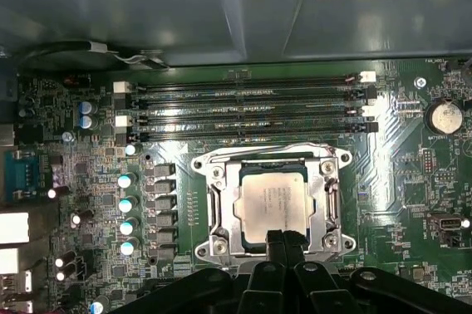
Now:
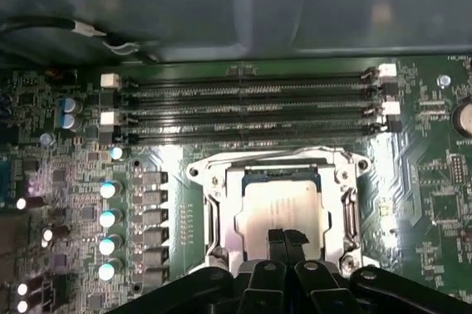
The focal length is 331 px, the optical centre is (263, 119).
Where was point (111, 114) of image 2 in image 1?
[124, 117]
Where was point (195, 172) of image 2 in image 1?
[199, 164]
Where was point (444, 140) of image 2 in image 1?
[418, 136]
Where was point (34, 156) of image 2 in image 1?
[58, 152]
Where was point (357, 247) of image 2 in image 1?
[338, 227]
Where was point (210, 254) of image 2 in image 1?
[213, 234]
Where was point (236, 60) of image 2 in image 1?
[233, 64]
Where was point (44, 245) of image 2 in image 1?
[73, 226]
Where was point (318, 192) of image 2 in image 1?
[305, 182]
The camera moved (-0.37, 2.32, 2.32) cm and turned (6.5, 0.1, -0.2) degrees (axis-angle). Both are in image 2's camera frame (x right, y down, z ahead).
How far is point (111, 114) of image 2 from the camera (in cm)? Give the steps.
Match in image 1: (124, 117)
Lens distortion: small
Without the rotation = (124, 117) rotated by (-6.5, -0.1, 0.2) degrees = (122, 154)
Shift in y = 154 - 114 = 40 px
Pixels from centre = 154 - 119 = 35 px
Depth = (focal length × move down - pixels from centre × move ahead) / shift = (331 × 2.32 - 35 × 2.32) / 40 = (767.92 - 81.2) / 40 = 686.72 / 40 = 17.2 cm
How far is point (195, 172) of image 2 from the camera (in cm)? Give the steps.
Match in image 1: (199, 164)
Lens distortion: small
Without the rotation = (199, 164) rotated by (-6.5, -0.1, 0.2) degrees = (197, 203)
Shift in y = 203 - 172 = 31 px
Pixels from centre = 203 - 119 = 84 px
Depth = (focal length × move down - pixels from centre × move ahead) / shift = (331 × 2.32 - 84 × 2.32) / 31 = (767.92 - 194.88) / 31 = 573.04 / 31 = 18.5 cm
